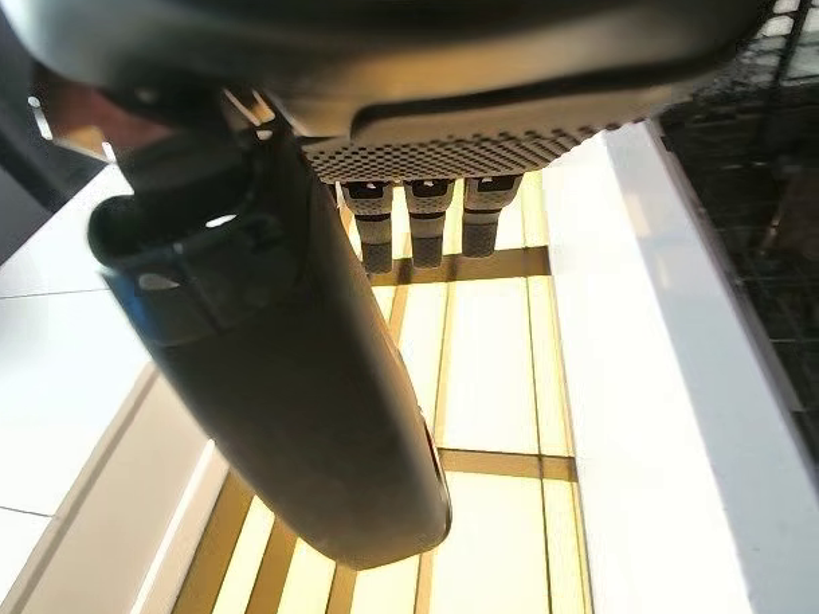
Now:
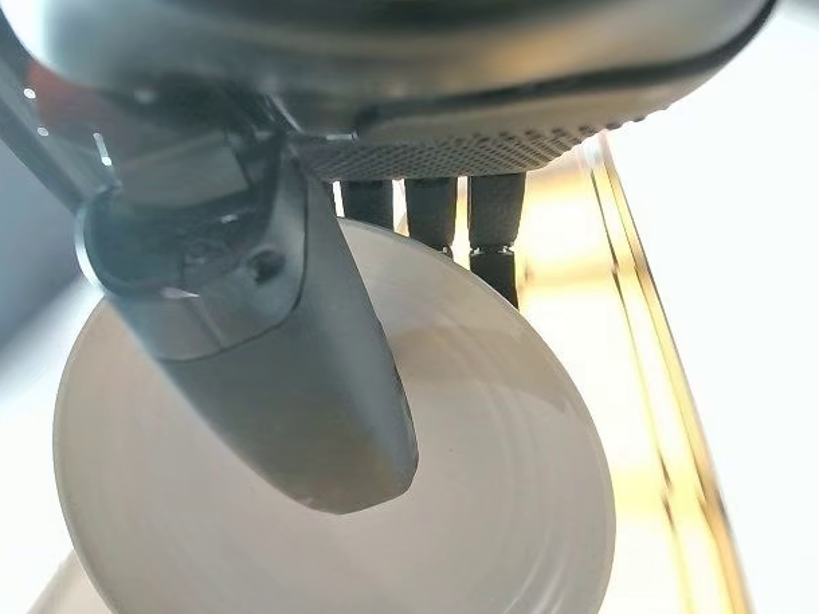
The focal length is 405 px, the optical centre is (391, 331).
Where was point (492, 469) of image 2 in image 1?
hidden
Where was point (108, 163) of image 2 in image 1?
on the gripper
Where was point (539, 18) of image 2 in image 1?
on the gripper
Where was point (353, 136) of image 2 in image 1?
on the gripper
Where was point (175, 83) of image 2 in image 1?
on the gripper
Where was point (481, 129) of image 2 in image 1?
on the gripper
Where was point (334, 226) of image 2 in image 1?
on the gripper
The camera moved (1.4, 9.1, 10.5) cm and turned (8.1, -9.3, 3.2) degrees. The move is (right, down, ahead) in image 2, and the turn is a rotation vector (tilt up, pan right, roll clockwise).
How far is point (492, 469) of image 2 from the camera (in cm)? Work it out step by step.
Match in image 1: hidden, so can't triangulate
Depth by eye ~ 13.1 cm
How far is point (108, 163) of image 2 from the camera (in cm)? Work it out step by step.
Match in image 1: it moves with the camera, so can't triangulate
Depth by eye ~ 5.0 cm
